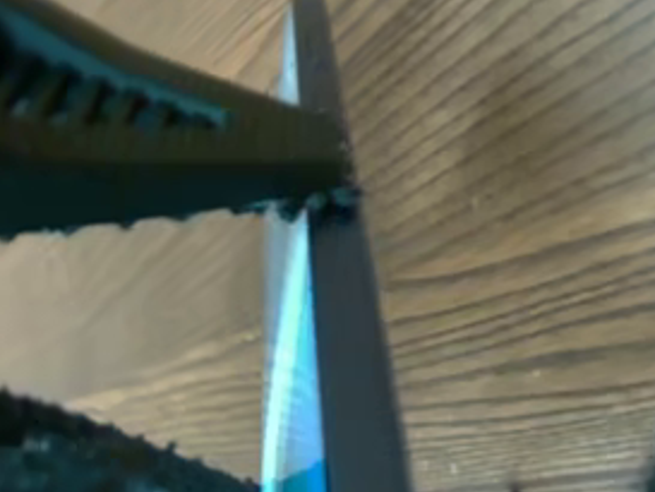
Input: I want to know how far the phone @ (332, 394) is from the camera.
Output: 0.080 m
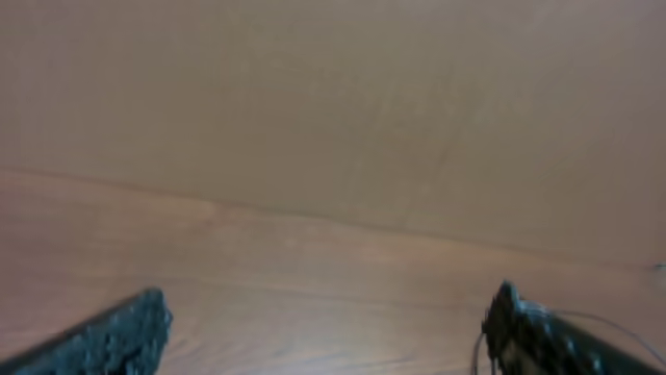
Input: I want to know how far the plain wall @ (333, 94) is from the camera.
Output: 0.505 m
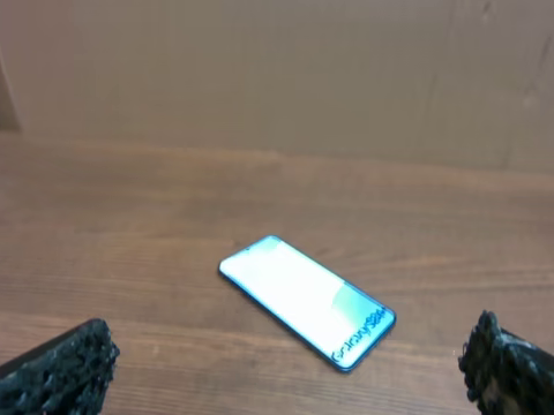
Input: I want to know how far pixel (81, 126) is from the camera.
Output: 0.647 m
